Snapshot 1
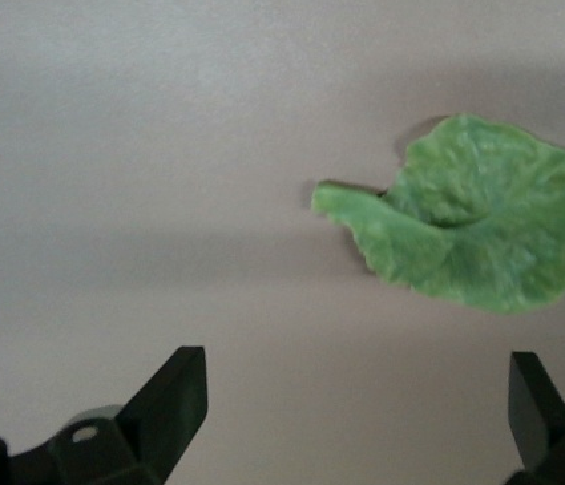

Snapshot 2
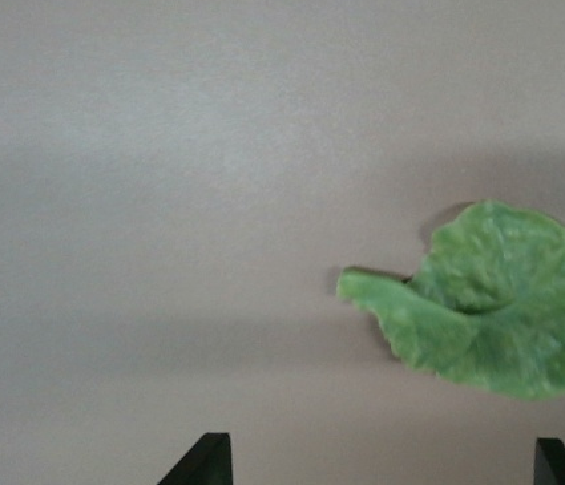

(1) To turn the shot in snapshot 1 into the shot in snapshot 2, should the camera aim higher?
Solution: Yes.
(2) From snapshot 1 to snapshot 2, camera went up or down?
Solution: Up.
